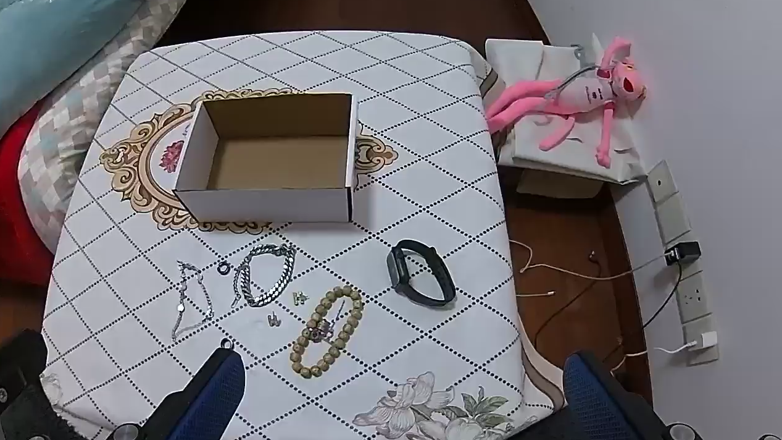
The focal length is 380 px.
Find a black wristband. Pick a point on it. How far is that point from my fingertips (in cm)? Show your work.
Where the fingertips would meet: at (407, 347), depth: about 12.9 cm
Black wristband: at (398, 267), depth: about 35.3 cm
Ahead = object depth - fingertip depth = 35.3 - 12.9 = 22.4 cm
Right of the fingertips: about -0.7 cm
Down from the fingertips: about -1.4 cm
Distance = sqrt(ahead^2 + right^2 + down^2) = sqrt(22.4^2 + (-0.7)^2 + (-1.4)^2) = 22.5 cm
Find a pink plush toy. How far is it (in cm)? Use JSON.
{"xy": [617, 80], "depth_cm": 69.9}
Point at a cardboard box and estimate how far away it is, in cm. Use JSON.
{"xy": [257, 158], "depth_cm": 41.6}
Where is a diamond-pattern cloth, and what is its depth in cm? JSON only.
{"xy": [425, 387], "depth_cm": 34.2}
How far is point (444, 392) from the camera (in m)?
0.342
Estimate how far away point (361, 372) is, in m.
0.342
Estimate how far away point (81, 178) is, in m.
0.381
